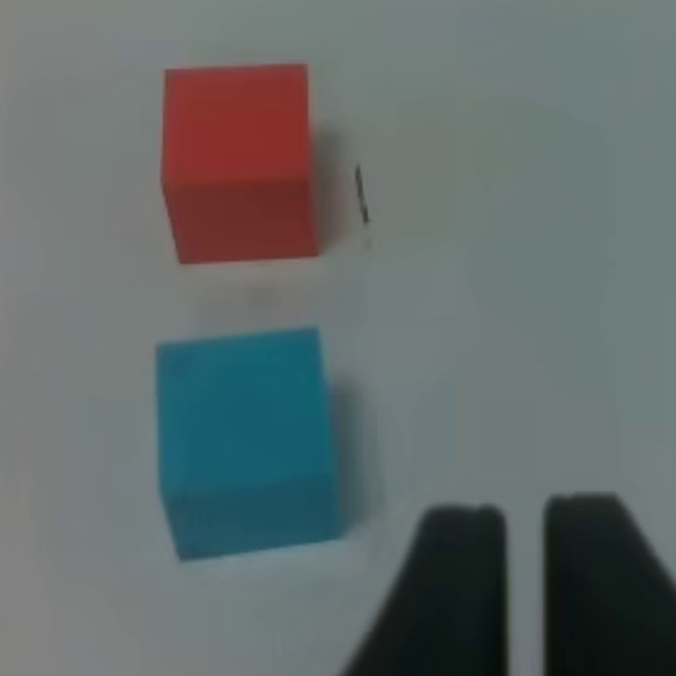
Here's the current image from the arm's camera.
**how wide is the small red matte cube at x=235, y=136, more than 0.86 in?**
yes

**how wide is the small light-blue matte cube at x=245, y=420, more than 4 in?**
no

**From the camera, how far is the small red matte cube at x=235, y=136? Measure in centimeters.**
about 39.6 cm

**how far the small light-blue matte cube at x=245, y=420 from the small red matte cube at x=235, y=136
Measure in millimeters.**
about 84 mm

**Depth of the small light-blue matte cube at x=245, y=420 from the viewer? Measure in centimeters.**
about 34.9 cm

